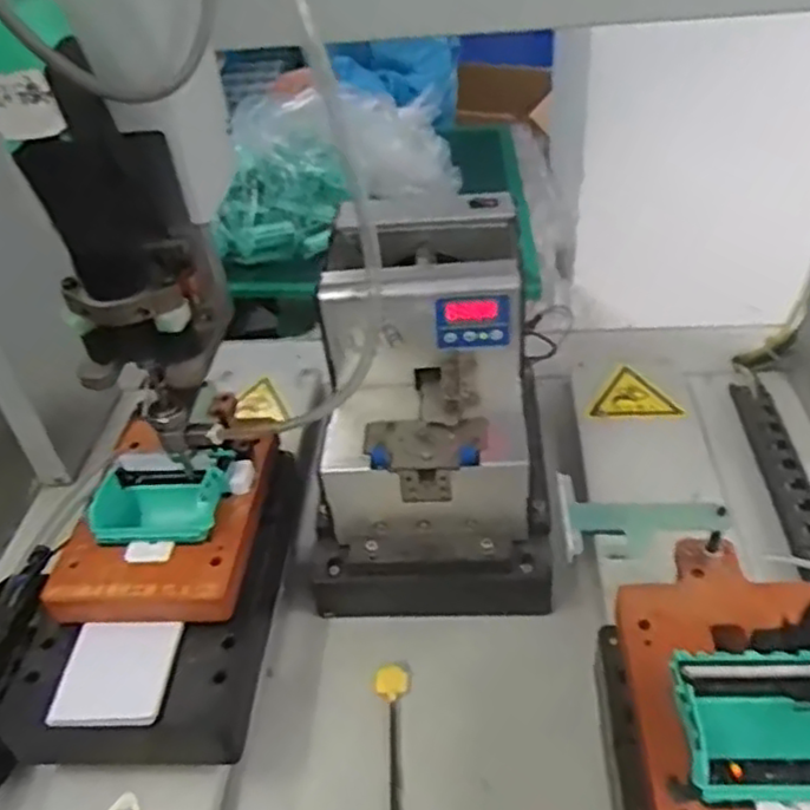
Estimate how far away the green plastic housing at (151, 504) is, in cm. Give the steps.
Endpoints: (90, 499), (228, 495)
Actual size ≈ 8.1 cm
Size in the image = √((228 − 90)² + (499 − 495)²) = 138 px
Focal length ≈ 780 px
Depth = focal length × actual size / size in the image = 780 × 8.1 / 138 = 45.8 cm
